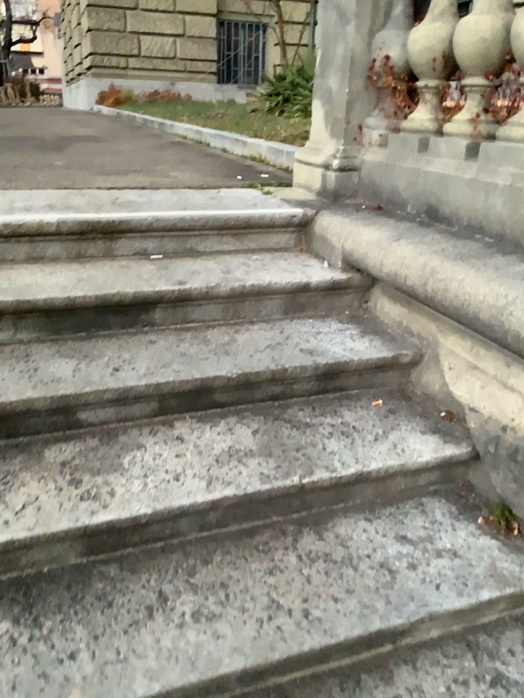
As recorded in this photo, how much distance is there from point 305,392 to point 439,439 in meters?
0.39

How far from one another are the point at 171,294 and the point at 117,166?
6.16 feet

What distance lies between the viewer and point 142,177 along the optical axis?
2998 mm

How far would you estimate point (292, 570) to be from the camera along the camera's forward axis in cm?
129

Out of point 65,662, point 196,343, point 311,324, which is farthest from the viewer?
point 311,324

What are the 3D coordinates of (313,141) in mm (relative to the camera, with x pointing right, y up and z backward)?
(228, 859, -2480)

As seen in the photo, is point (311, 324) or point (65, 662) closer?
point (65, 662)

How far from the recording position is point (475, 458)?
1.52m

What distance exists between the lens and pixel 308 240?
2.16 metres

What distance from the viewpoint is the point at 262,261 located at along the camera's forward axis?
2021mm

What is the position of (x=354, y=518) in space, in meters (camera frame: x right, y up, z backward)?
(0.24, -0.45, -1.46)

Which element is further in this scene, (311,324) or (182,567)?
(311,324)

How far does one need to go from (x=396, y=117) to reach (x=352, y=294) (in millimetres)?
680

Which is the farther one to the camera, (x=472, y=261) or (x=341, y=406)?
(x=341, y=406)

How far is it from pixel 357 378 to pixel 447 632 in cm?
71

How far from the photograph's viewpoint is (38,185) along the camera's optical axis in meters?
2.80

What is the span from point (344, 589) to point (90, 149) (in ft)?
11.9

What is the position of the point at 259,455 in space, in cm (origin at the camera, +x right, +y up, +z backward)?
(0, -29, -145)

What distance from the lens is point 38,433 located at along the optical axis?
1479mm

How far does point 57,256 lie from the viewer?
74.4 inches

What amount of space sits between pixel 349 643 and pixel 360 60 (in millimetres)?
1968

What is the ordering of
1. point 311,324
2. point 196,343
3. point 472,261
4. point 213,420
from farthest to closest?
point 311,324
point 196,343
point 213,420
point 472,261

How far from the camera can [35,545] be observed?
1217 millimetres
